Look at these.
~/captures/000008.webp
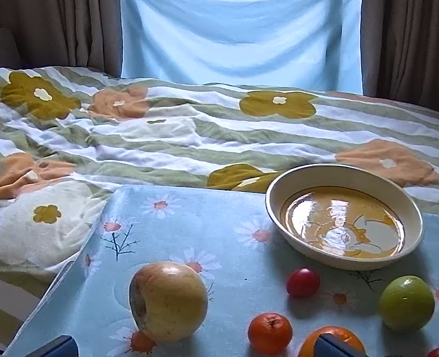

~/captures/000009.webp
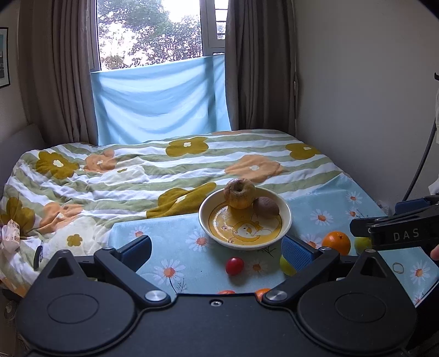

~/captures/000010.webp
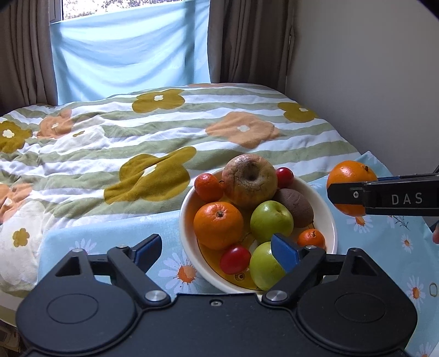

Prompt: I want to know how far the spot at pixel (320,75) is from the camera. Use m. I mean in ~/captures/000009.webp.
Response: 1.061 metres.

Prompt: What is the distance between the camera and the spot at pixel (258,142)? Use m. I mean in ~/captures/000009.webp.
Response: It's 1.249 metres away.

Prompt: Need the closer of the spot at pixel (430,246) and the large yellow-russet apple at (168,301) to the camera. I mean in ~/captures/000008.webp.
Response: The large yellow-russet apple at (168,301) is closer.

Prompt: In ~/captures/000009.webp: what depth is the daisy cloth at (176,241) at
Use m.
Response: About 0.408 metres from the camera.

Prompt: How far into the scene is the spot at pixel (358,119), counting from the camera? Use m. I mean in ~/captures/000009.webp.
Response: Approximately 0.867 metres.

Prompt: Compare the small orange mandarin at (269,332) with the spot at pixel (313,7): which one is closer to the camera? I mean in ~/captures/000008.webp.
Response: The small orange mandarin at (269,332), it seems.

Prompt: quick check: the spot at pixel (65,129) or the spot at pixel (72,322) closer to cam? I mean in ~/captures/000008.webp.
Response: The spot at pixel (72,322).

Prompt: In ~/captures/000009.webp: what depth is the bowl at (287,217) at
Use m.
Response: 0.415 metres from the camera.

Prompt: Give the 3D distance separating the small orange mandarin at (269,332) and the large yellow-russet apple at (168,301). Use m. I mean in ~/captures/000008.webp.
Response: It's about 0.089 metres.

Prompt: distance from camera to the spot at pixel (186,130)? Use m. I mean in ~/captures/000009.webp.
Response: It's roughly 1.637 metres from the lens.

